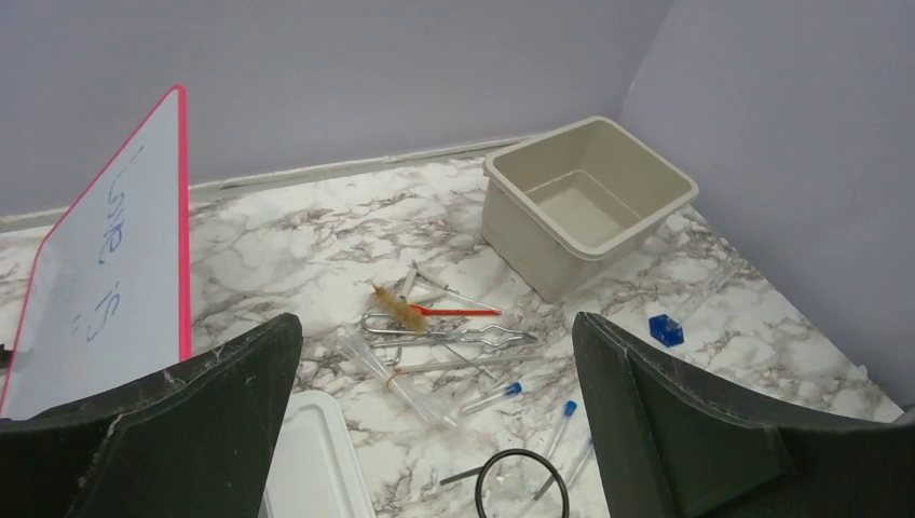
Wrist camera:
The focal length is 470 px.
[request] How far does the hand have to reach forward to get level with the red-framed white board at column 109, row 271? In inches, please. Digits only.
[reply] 7.1
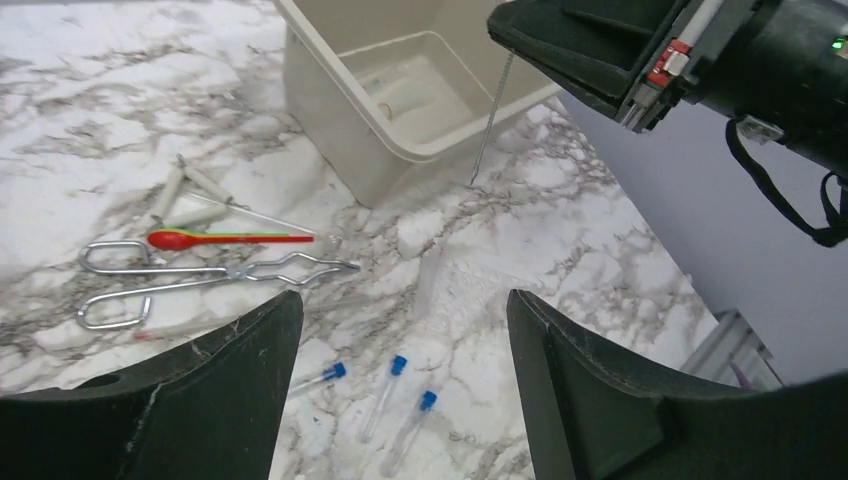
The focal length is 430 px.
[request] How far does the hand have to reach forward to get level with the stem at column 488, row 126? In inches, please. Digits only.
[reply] 10.7
